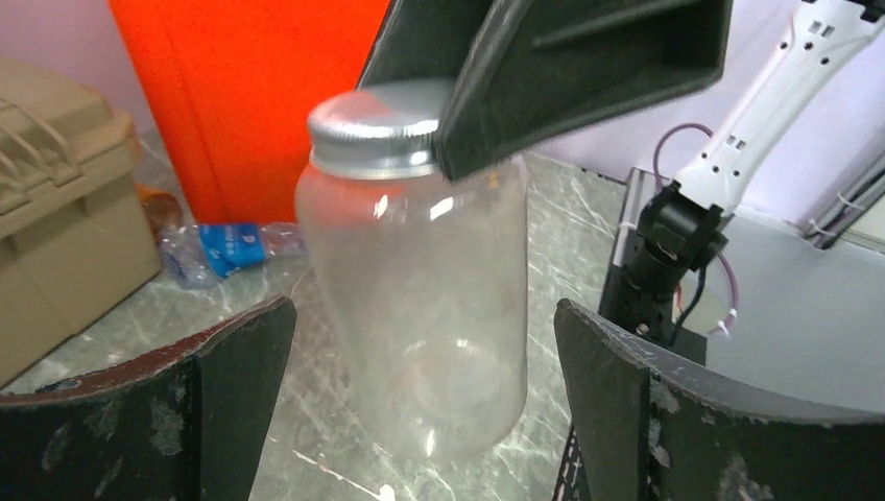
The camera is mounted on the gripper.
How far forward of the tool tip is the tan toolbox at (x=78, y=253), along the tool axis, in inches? 6.3 inches
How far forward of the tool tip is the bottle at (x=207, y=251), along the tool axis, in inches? 8.6 inches
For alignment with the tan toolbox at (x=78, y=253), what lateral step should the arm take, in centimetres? 31.1 centimetres to the left
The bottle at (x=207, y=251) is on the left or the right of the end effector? left
